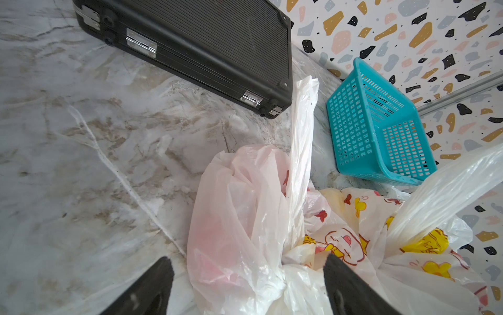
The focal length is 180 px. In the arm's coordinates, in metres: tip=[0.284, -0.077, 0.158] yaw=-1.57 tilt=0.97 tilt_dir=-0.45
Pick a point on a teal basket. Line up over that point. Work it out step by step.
Teal basket: pixel (374, 155)
Spot straight below the gripper: (185, 249)
Error right in the image: about 0.297 m
Error up in the image: about 0.140 m
Image right, in the arm's axes = (cos(yaw), sin(yaw)) = (cos(-1.57), sin(-1.57)) = (0.001, -1.000)
Image up, in the arm's axes = (-sin(yaw), cos(yaw)) = (1.000, 0.001)
Move = error right * image right + error up * image up = 0.297 * (0.001, -1.000) + 0.140 * (1.000, 0.001) = (0.140, -0.297) m
Target = tip + move = (0.284, -0.077) + (0.140, -0.297) = (0.424, -0.374) m
Distance to move = sqrt(0.140^2 + (-0.297)^2) = 0.328 m
Lined up to begin with (within 0.02 m)? 0.328 >= 0.02, so no
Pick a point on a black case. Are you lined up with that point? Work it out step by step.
Black case: pixel (220, 43)
Spot straight below the gripper: (185, 249)
Error right in the image: about 0.002 m
Error up in the image: about 0.243 m
Image right, in the arm's axes = (cos(yaw), sin(yaw)) = (cos(-1.57), sin(-1.57)) = (0.001, -1.000)
Image up, in the arm's axes = (-sin(yaw), cos(yaw)) = (1.000, 0.001)
Move = error right * image right + error up * image up = 0.002 * (0.001, -1.000) + 0.243 * (1.000, 0.001) = (0.243, -0.002) m
Target = tip + move = (0.284, -0.077) + (0.243, -0.002) = (0.527, -0.079) m
Distance to move = sqrt(0.243^2 + (-0.002)^2) = 0.243 m
Lined up (within 0.02 m)? 0.243 >= 0.02, so no
